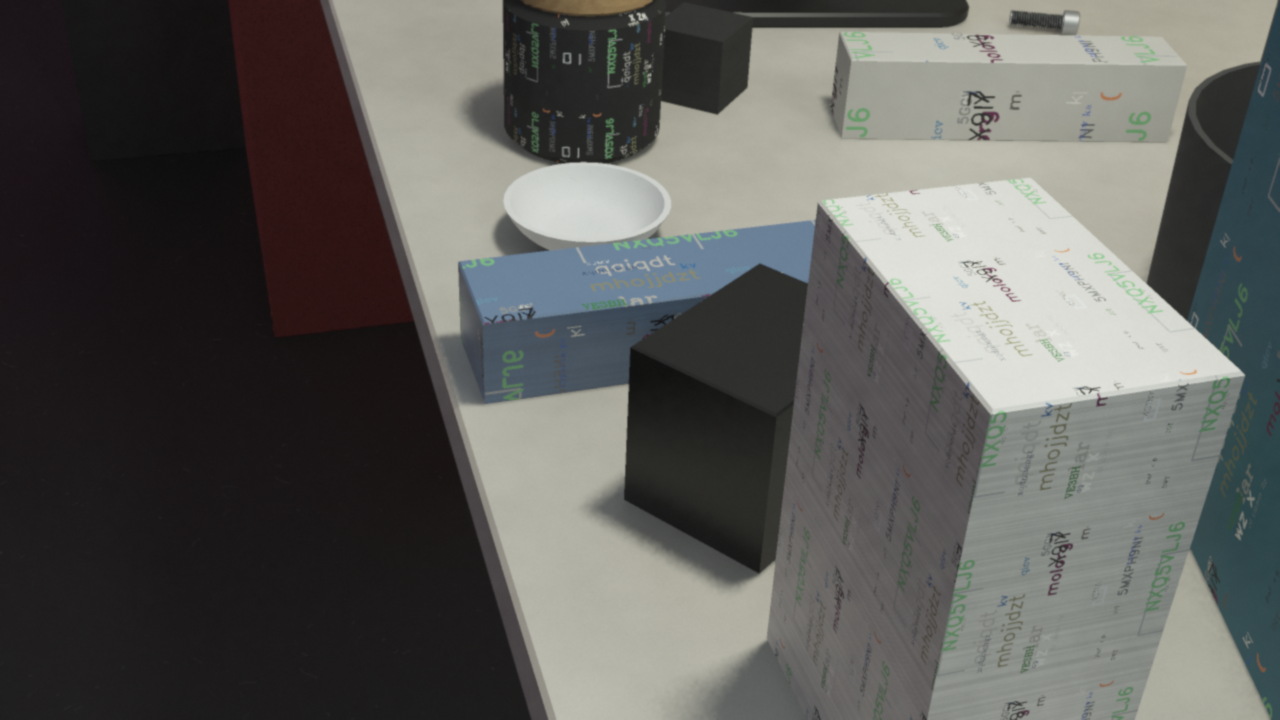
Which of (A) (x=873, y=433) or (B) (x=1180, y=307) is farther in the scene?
(B) (x=1180, y=307)

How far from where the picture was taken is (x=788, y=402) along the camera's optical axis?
487 mm

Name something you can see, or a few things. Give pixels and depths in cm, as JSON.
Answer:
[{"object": "bolt", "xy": [1048, 20], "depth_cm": 94.4}]

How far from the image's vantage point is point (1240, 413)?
0.499m

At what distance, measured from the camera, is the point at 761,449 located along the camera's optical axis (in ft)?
1.613

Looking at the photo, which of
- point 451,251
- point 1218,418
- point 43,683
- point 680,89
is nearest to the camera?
point 1218,418

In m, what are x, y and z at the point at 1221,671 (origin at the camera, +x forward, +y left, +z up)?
(0.489, -0.190, -0.102)

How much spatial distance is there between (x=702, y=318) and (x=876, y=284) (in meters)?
0.159

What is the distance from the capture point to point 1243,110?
0.682 metres

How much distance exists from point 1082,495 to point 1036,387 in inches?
1.30

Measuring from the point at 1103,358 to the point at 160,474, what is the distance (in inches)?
70.84

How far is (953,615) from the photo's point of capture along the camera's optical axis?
1.174 feet

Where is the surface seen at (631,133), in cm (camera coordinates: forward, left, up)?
(76.7, 0.4, 11.6)

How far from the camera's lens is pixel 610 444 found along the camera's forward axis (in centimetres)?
57.8

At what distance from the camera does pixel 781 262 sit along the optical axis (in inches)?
24.45

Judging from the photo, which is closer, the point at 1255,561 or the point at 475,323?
the point at 1255,561

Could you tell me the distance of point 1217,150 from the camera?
595 millimetres

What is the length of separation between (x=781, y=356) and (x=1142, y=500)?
17.3 centimetres
